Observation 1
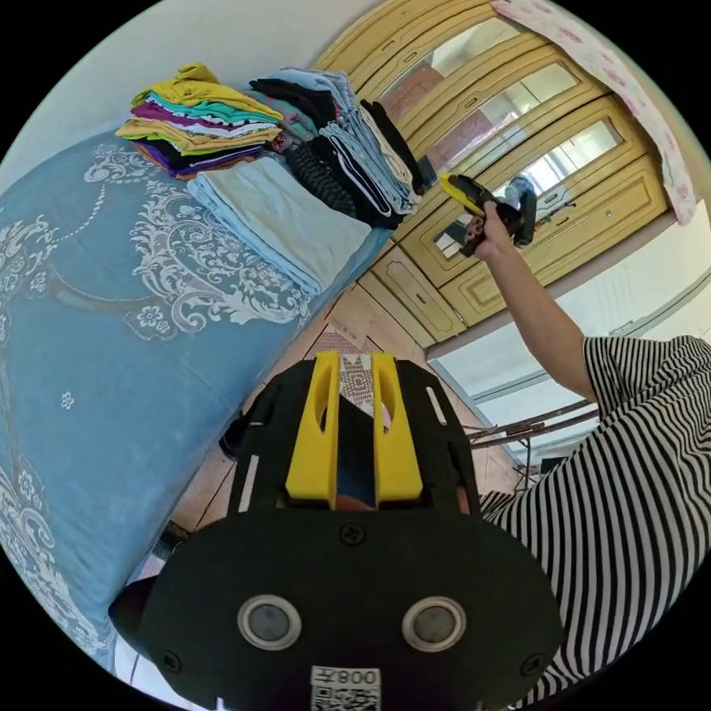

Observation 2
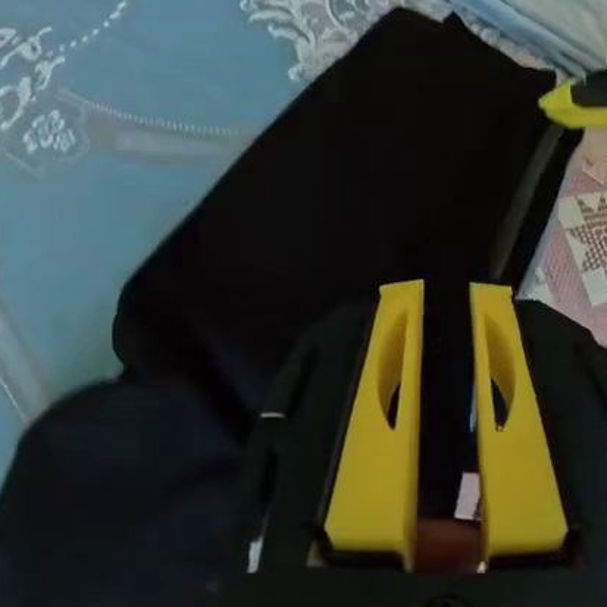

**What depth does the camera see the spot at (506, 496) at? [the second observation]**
Approximately 0.06 metres

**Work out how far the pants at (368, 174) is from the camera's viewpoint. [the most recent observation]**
Approximately 0.29 metres

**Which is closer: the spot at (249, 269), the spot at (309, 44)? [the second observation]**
The spot at (249, 269)

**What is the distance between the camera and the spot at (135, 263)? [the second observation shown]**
Approximately 0.28 metres

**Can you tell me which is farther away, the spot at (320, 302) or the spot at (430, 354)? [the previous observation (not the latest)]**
The spot at (430, 354)

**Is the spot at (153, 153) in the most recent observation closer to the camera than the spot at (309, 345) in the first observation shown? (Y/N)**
Y

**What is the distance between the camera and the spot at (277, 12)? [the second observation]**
Approximately 0.34 metres

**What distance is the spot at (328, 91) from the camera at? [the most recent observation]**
Approximately 0.31 metres

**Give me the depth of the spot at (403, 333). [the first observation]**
Approximately 1.70 metres

